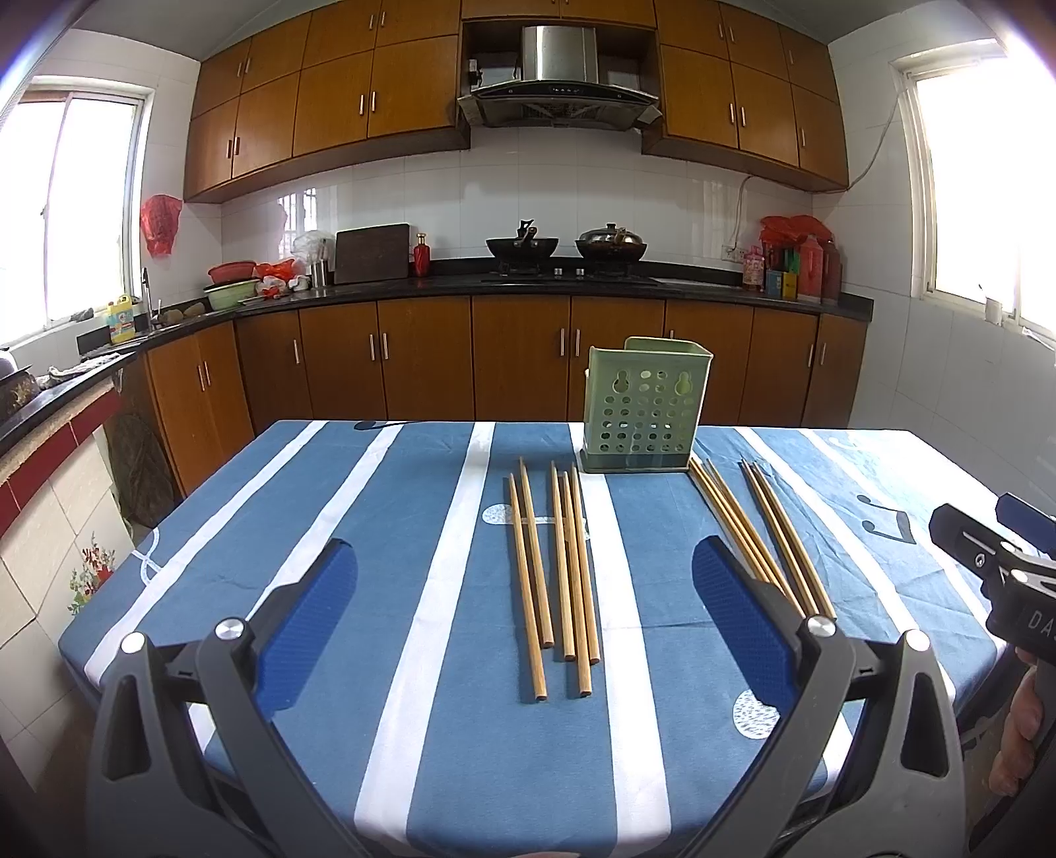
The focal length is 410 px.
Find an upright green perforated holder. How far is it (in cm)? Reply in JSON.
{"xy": [644, 416], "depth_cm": 42.9}
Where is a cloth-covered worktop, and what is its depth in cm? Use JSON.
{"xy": [370, 528], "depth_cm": 35.4}
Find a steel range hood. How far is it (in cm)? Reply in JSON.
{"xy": [558, 86], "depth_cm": 122.1}
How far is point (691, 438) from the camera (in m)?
0.44
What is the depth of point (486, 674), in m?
0.22
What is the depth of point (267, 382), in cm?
162.2
